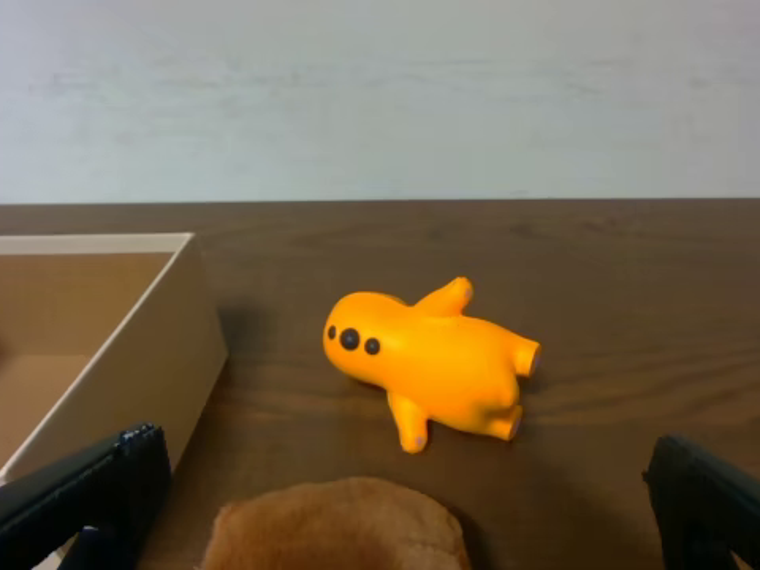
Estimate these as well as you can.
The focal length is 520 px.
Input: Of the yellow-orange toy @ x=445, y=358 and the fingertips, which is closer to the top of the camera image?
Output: the yellow-orange toy @ x=445, y=358
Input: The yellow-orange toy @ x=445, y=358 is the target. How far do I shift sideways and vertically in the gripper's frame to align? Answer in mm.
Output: right 22 millimeters, then down 88 millimeters
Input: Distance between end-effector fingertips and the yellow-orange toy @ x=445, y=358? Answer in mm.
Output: 196 millimeters
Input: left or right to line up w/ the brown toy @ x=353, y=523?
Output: left
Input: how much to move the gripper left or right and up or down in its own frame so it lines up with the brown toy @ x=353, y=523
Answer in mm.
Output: left 18 millimeters, then down 79 millimeters
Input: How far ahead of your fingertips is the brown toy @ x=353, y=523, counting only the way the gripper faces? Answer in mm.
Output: 55 millimeters
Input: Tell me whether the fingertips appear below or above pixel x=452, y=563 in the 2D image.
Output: above
